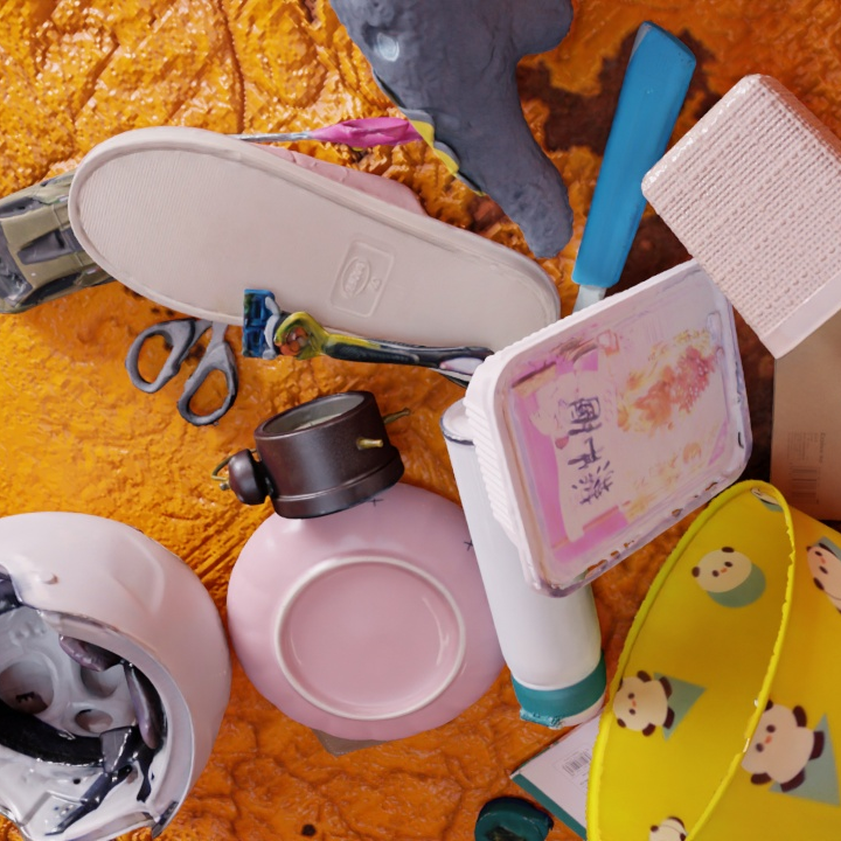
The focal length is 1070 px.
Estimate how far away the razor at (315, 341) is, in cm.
59.5
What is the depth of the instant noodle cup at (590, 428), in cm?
57.8
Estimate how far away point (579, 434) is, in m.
0.646
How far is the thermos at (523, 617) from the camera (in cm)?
66.3
